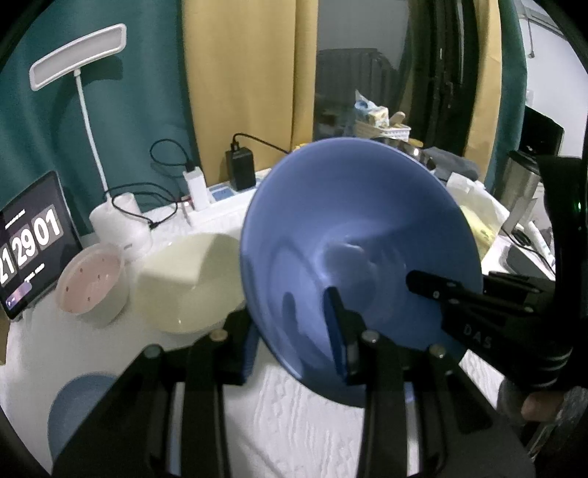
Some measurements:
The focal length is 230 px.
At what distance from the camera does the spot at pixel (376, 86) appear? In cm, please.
96.9 cm.
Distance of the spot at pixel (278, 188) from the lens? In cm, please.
The camera is 13.5 cm from the spot at pixel (278, 188).
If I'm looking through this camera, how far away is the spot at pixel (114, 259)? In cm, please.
The depth is 23.3 cm.
